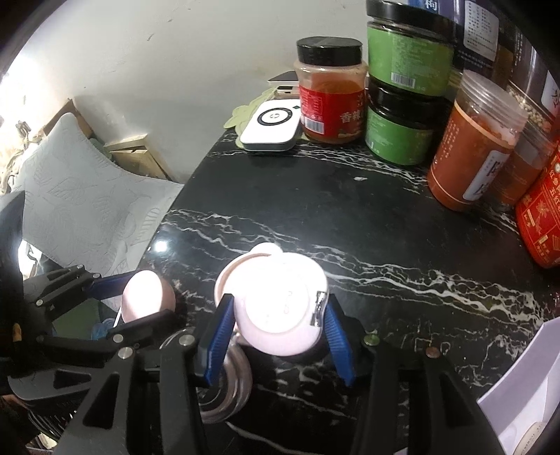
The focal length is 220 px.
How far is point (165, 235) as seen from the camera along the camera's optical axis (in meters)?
0.20

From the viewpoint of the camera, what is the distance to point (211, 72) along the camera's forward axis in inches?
11.52

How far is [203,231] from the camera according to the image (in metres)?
0.20

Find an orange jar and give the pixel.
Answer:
[471,140]

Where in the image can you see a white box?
[525,396]

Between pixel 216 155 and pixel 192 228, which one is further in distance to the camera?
pixel 216 155

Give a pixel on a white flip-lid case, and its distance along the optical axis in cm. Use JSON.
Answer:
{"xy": [280, 308], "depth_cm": 10.5}

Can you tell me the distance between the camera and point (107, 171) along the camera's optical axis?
21.35 inches

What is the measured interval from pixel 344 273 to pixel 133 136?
77.4cm

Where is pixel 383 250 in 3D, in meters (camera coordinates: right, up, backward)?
(0.081, -0.006, -0.154)

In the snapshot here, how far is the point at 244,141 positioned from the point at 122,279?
0.606 feet

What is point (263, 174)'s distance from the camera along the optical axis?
0.21 meters

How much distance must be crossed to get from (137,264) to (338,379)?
626 millimetres

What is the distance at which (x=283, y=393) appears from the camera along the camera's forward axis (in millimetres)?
123

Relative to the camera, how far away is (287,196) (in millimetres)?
193

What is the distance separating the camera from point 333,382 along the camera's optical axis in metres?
0.12

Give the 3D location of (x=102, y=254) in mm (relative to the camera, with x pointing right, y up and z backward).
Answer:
(-563, -40, -518)

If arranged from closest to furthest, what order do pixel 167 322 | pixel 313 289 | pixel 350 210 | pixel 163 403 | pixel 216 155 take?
1. pixel 163 403
2. pixel 313 289
3. pixel 167 322
4. pixel 350 210
5. pixel 216 155

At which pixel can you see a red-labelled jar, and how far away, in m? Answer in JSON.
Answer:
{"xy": [330, 90], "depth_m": 0.151}

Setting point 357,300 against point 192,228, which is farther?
point 192,228

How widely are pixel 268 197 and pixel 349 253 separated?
0.09 metres
